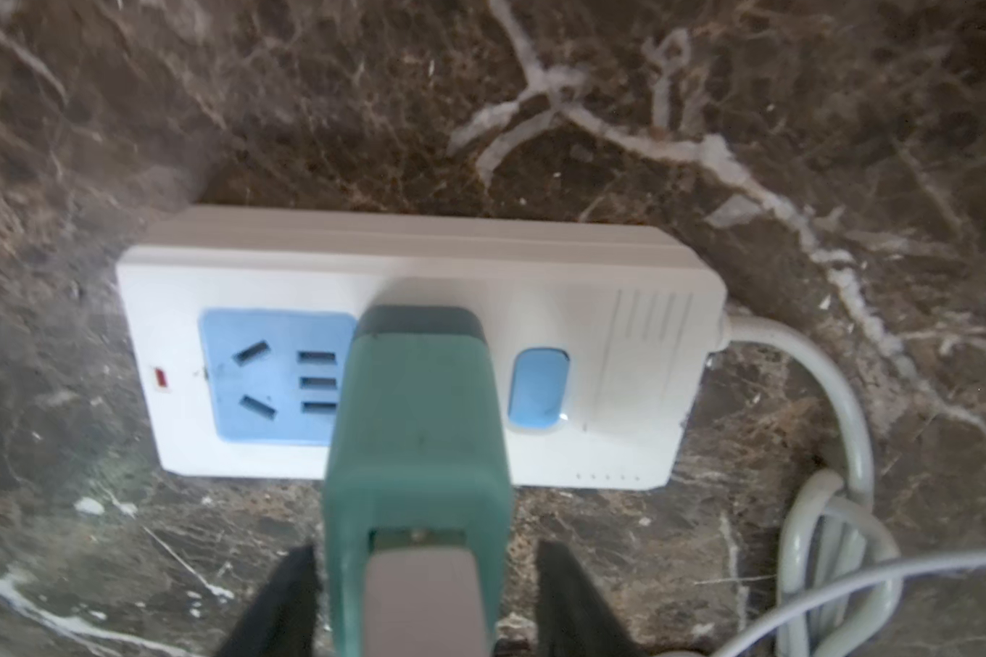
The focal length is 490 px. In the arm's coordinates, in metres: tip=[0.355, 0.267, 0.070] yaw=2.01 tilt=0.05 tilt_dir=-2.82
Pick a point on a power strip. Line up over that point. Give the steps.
Power strip: pixel (247, 288)
Spot straight below the gripper: (429, 388)
Gap right in the picture ~ -0.038 m
Gap up in the picture ~ 0.044 m
Picture right, in the arm's axes = (cos(yaw), sin(yaw)) = (cos(2.01), sin(2.01)) = (-0.425, 0.905)
Picture up, in the arm's axes = (-sin(yaw), cos(yaw)) = (-0.905, -0.425)
Move = gap right * picture right + gap up * picture up = -0.038 * (-0.425, 0.905) + 0.044 * (-0.905, -0.425) = (-0.024, -0.053) m
Goal = tip + move = (0.355, 0.267) + (-0.024, -0.053) = (0.331, 0.214) m
Distance to move = sqrt((-0.024)**2 + (-0.053)**2) = 0.058 m
Lined up before the move (within 0.02 m)? 0.058 >= 0.02, so no
